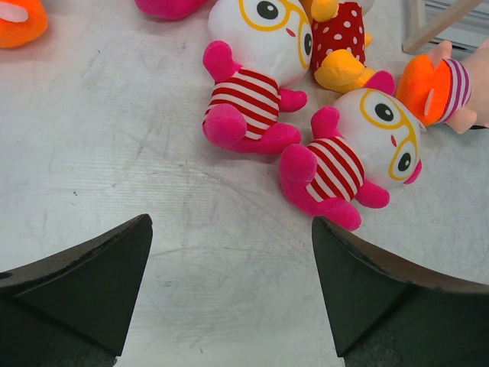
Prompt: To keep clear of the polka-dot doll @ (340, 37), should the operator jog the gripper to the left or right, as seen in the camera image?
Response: left

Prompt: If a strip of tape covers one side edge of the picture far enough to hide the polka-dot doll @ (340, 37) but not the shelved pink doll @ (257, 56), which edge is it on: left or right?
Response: right

